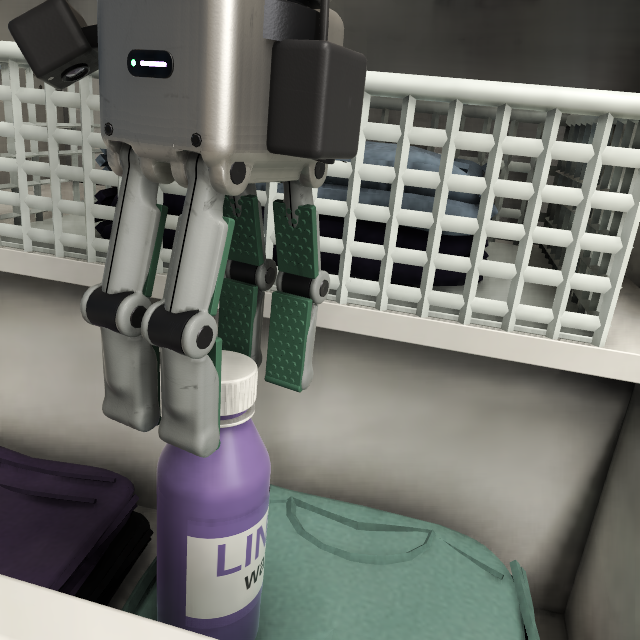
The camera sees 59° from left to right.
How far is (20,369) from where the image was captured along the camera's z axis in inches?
19.05

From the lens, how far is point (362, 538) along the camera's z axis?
37.4cm

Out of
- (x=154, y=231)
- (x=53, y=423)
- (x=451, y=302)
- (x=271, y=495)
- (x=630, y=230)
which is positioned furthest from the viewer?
(x=53, y=423)

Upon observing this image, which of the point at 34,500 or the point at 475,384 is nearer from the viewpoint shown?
the point at 475,384

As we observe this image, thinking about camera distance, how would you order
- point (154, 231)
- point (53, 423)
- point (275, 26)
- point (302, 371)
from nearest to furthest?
1. point (275, 26)
2. point (154, 231)
3. point (302, 371)
4. point (53, 423)

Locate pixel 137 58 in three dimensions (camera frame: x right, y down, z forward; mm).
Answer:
(-57, -82, 178)

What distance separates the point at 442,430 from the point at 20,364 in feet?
1.16

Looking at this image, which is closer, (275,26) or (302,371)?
(275,26)

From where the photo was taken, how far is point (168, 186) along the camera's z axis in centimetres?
34.7

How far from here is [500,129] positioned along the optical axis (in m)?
0.29

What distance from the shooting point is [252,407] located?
0.25 m

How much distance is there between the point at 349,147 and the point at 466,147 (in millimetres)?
123

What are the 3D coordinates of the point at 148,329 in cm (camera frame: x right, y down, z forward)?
(-5.8, 0.3, 19.2)

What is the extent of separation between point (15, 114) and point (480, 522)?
1.387ft

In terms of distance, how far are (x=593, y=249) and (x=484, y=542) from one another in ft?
0.79

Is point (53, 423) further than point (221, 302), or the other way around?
point (53, 423)

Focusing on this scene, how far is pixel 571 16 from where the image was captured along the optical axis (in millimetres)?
539

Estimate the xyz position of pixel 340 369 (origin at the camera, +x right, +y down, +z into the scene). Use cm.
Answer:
(1.5, 3.6, 41.1)

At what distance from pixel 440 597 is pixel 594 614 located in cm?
11.4

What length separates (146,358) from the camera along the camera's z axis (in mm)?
214

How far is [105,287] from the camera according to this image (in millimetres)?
203

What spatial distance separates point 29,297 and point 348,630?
347mm

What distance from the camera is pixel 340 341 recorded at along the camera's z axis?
404mm
